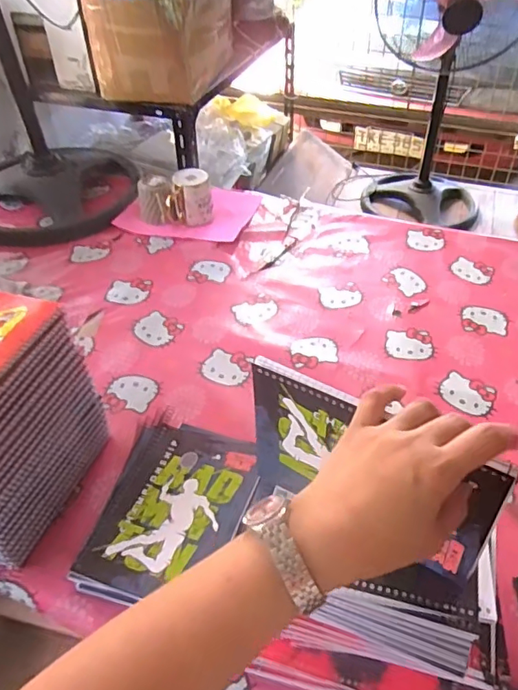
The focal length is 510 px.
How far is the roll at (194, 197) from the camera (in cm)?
108.4
